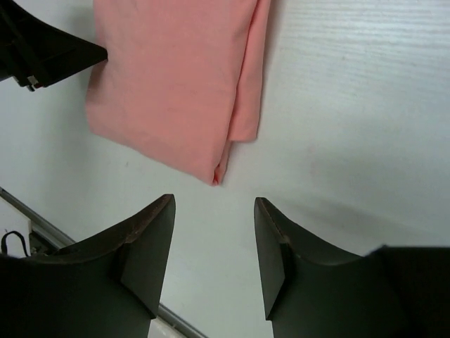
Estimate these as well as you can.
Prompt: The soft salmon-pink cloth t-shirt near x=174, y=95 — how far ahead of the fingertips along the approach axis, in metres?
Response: 0.179 metres

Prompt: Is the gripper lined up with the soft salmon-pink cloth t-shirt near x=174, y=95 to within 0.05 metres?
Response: nope

